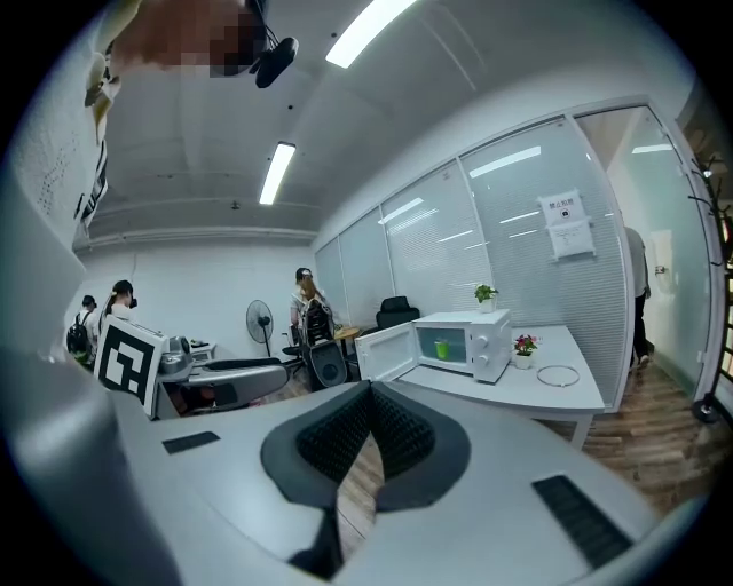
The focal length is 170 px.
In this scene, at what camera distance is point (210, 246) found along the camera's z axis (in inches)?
105.86

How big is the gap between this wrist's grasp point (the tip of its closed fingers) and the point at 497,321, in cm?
72.1

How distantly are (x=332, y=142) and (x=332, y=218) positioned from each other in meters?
1.33

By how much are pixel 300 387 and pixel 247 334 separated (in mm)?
1561

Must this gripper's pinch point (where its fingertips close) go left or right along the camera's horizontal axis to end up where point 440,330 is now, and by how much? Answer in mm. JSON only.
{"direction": "right", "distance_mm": 375}

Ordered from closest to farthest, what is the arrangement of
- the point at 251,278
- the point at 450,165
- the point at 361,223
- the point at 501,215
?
the point at 501,215
the point at 450,165
the point at 361,223
the point at 251,278

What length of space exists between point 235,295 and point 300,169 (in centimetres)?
271.8

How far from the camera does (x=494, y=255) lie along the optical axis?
127.2 centimetres

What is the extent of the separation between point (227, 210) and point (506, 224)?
14.873ft

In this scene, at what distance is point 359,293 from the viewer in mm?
2719

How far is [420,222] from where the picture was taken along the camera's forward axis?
5.857ft

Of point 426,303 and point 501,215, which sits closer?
point 501,215

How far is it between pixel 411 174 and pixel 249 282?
11.228 ft

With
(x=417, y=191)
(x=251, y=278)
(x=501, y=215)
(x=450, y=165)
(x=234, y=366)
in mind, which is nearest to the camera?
(x=234, y=366)

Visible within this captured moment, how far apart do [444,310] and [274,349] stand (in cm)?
322.1

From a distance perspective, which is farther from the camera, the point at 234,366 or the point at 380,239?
the point at 380,239

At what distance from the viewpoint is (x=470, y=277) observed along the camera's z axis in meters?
1.46

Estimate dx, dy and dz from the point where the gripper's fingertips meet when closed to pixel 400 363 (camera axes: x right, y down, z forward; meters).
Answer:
(0.176, 0.316, 0.761)

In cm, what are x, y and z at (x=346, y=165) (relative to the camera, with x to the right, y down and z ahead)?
(-38.8, -228.9, 264.1)

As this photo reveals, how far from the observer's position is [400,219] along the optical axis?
6.506ft

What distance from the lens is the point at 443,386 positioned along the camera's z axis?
66.7 cm

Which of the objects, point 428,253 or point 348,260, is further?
point 348,260

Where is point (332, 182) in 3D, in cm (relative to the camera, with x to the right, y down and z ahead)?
(-69.8, -219.0, 301.0)

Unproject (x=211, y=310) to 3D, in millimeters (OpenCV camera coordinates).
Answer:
(-2989, 323, 2610)

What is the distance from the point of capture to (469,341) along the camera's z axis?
0.68m

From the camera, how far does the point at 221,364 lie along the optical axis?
0.17 metres

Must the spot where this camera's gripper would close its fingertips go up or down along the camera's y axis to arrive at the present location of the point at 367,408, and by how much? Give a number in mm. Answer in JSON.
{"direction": "down", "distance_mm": 21}
